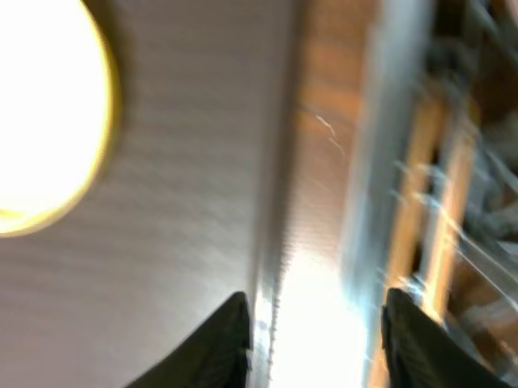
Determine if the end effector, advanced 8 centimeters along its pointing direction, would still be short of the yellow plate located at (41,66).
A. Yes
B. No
A
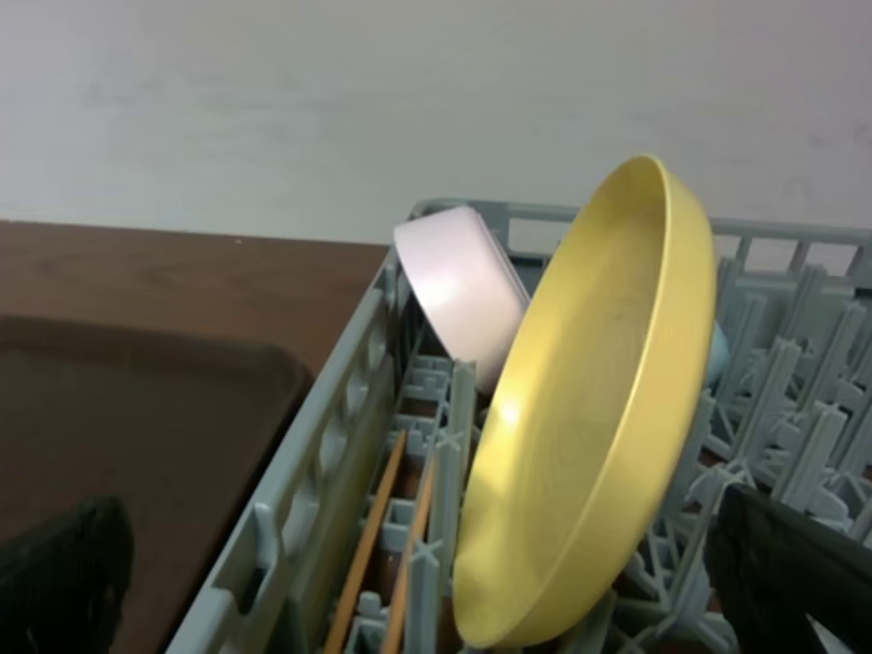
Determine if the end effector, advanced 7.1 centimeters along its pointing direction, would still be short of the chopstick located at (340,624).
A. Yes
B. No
A
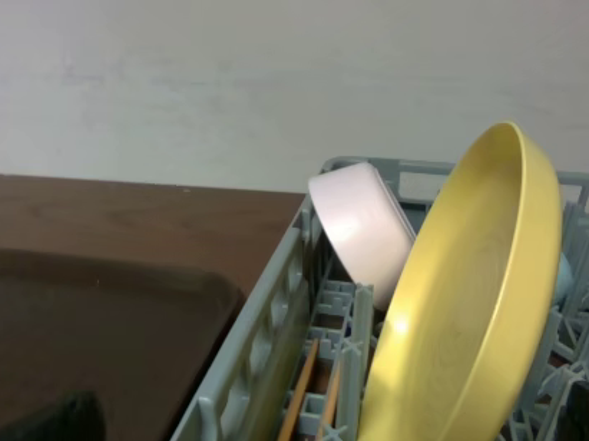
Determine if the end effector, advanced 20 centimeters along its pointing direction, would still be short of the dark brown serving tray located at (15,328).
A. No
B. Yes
B
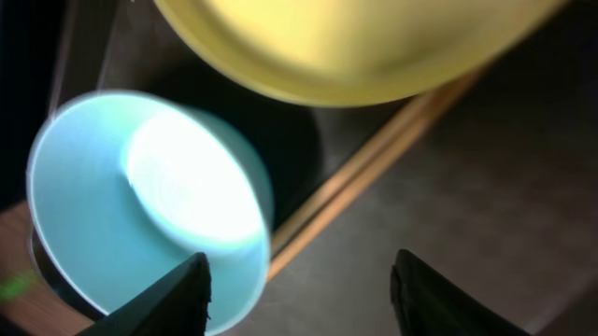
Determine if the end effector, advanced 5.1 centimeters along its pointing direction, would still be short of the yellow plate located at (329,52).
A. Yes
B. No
A
